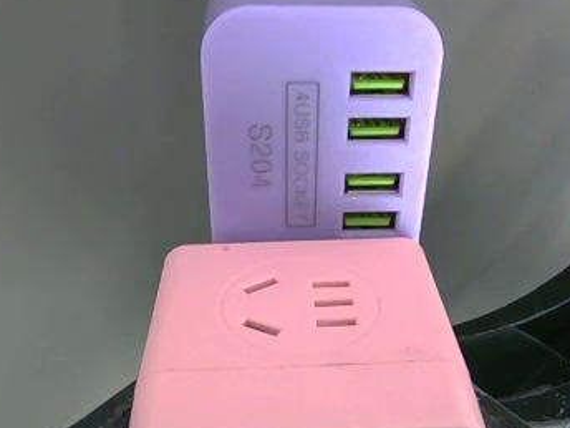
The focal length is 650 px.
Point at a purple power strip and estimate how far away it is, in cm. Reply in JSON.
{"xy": [320, 70], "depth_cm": 12.5}
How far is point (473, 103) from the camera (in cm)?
25.7
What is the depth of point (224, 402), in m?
0.106
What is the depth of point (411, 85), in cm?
12.9
